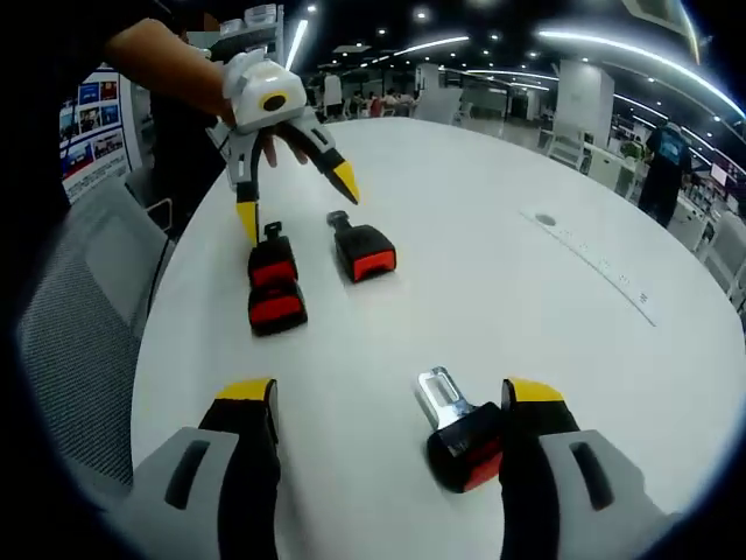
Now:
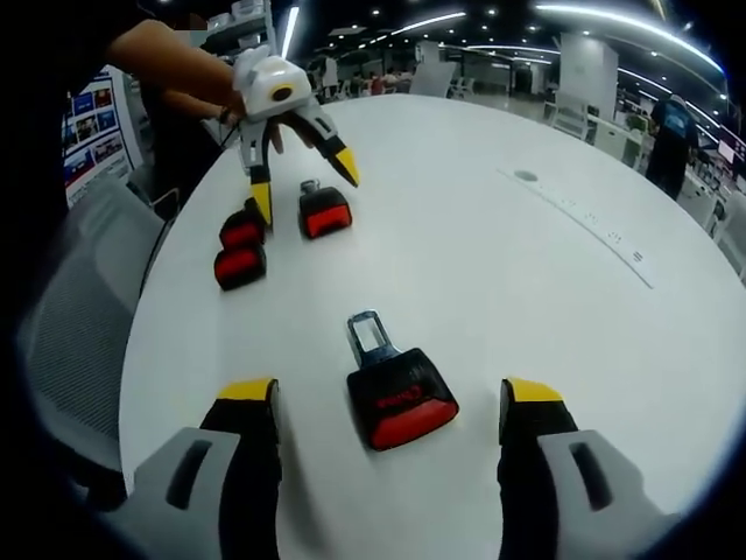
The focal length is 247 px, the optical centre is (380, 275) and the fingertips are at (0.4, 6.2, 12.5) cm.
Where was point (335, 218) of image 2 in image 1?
[380, 262]
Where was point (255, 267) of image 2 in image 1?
[296, 312]
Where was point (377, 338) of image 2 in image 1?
[447, 393]
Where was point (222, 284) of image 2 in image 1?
[256, 327]
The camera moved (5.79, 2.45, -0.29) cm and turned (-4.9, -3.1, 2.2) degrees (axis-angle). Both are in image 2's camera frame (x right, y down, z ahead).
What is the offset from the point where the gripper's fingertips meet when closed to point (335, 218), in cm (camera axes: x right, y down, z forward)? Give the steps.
In image 1: (380, 262)
Lens distortion: small
With the camera's turn undone = (380, 262) rotated by (4.9, 3.1, -2.2) degrees = (393, 240)
Shift in x = 393 - 335 = 58 px
Pixels from centre = 393 - 380 = 13 px
Depth = (focal length * move right - pixels from centre * move ahead) / shift = (247 * 5.79 - 13 * (-0.29)) / 58 = (1430.13 - (-3.77)) / 58 = 1433.9 / 58 = 24.7 cm
Right of the camera ~ -4.7 cm
Down from the camera ~ -5.9 cm
From the fingertips = (right, down, depth) - fingertips = (-4.7, -5.9, 24.7) - (0.4, 6.2, 12.5) = (-5.1, -12.1, 12.2) cm
Between the fingers? no
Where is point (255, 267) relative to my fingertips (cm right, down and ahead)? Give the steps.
In image 1: (296, 312)
Lens distortion: too large to triangulate
Depth by eye ~ 20.7 cm
Right of the camera ~ -11.5 cm
Down from the camera ~ -0.7 cm
From the fingertips = (right, down, depth) - fingertips = (-11.5, -0.7, 20.7) - (0.4, 6.2, 12.5) = (-11.9, -6.9, 8.2) cm
Between the fingers? no
